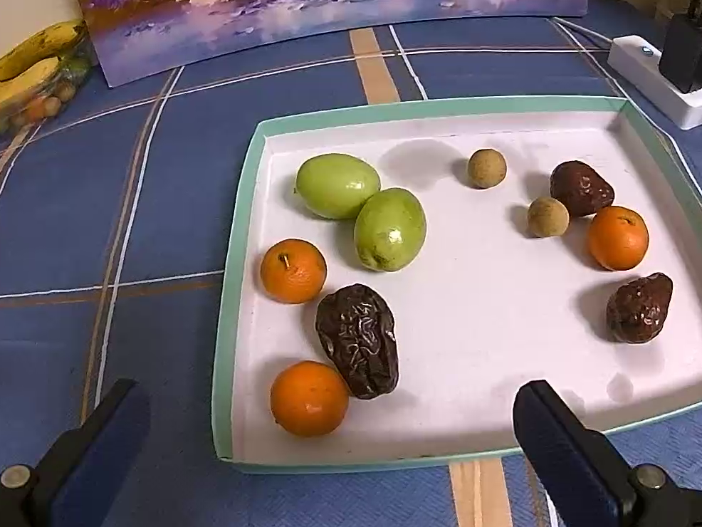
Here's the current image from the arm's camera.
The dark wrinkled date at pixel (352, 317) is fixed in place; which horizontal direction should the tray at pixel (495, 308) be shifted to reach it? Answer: left
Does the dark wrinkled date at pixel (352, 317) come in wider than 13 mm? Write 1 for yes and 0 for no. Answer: 1
